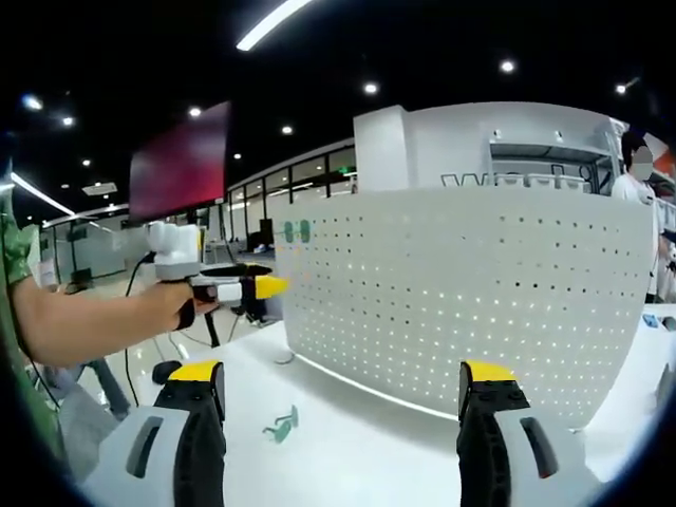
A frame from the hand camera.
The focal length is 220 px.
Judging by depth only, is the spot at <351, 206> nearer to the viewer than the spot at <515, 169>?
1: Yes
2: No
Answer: 1
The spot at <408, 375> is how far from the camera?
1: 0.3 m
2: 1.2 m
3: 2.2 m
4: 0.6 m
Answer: 1
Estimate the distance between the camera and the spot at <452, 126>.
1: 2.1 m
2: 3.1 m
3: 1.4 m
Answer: 1
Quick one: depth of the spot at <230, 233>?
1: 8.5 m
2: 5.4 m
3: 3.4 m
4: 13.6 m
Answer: 2
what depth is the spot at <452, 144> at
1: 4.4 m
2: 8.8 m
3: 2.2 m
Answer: 3
